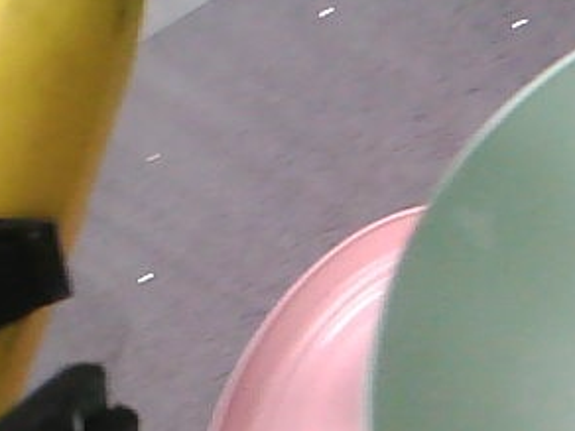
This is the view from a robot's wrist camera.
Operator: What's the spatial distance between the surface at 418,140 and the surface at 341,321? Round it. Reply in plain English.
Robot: Straight line: 0.12m.
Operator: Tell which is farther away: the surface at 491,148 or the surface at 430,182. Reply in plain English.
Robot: That would be the surface at 430,182.
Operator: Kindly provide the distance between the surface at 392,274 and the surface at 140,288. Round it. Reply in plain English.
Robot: roughly 0.41m
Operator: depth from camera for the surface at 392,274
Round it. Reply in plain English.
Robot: The camera is 0.32m from the surface at 392,274.
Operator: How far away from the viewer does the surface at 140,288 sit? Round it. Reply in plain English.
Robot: It's 0.70m away.
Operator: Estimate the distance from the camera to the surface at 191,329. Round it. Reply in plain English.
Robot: The surface at 191,329 sits about 0.61m away.
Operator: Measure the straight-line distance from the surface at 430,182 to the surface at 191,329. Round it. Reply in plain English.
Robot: It's about 0.19m.
